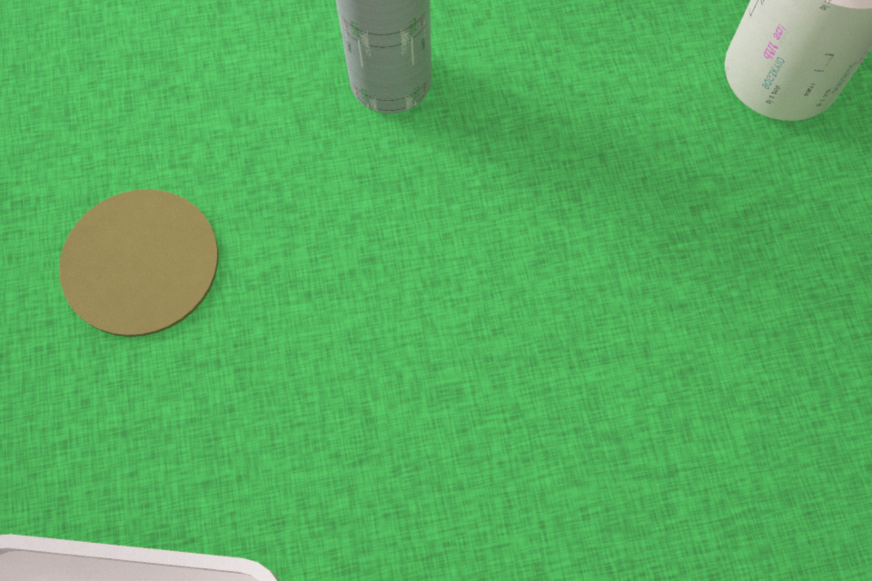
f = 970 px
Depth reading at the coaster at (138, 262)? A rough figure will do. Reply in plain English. Its depth is about 58 cm.
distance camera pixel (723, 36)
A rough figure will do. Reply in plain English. Pixel (723, 36) sits about 64 cm away.
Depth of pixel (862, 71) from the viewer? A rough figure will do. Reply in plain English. Depth: 63 cm.
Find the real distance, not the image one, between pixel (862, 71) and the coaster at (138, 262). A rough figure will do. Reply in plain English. ~47 cm
